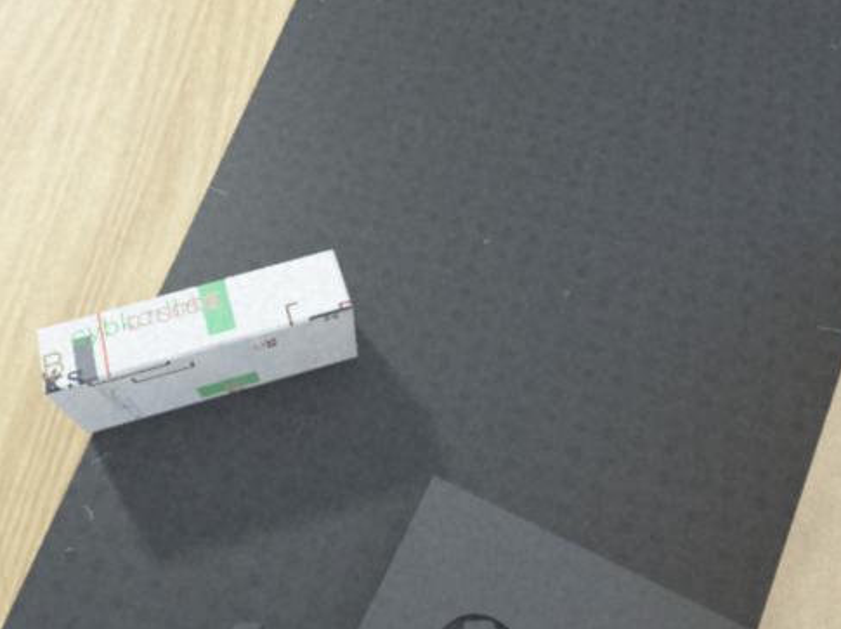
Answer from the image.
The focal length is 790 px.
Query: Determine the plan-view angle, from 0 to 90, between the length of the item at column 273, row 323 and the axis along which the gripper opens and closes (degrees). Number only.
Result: 16
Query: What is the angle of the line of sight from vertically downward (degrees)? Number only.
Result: 27
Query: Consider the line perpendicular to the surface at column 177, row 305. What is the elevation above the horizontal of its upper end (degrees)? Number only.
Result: 90
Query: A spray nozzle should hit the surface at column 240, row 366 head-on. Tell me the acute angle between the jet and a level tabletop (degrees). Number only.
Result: 0
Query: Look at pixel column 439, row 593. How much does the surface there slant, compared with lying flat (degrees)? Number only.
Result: 0
